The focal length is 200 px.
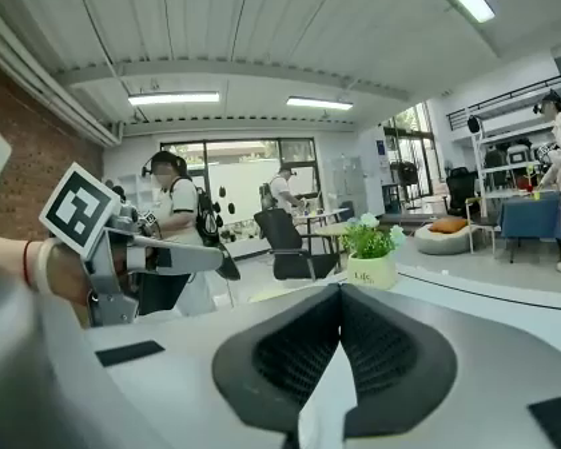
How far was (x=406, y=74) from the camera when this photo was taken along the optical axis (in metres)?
2.25

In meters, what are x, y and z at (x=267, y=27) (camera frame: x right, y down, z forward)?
(-0.289, -2.026, 1.567)

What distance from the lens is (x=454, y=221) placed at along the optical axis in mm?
2077

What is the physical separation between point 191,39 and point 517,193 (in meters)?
4.04

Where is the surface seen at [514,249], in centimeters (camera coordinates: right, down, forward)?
(259.3, 45.2, 133.1)

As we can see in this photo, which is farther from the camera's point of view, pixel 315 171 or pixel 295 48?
pixel 315 171

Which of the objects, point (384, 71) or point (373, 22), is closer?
point (373, 22)

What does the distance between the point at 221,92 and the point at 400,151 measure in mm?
4108

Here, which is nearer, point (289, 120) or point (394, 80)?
point (394, 80)

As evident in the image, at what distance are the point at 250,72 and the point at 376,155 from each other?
362.8 centimetres

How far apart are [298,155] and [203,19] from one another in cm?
349.9

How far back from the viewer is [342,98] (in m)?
3.18

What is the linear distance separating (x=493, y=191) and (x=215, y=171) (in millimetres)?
5215

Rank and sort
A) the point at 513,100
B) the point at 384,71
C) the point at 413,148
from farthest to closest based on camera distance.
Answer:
the point at 413,148, the point at 384,71, the point at 513,100

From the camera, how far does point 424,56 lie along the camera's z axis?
5.726 feet

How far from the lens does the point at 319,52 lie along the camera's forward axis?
198.5 centimetres

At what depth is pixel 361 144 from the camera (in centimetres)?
431.6

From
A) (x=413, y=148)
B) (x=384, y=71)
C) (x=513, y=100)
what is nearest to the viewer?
(x=513, y=100)

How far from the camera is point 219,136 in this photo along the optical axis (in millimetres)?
4265

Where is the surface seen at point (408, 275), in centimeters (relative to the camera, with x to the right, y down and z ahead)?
(31.5, 14.6, 44.8)

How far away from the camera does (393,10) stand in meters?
1.11

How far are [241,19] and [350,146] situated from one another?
3.84 m

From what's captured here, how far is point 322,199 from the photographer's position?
4.72 metres
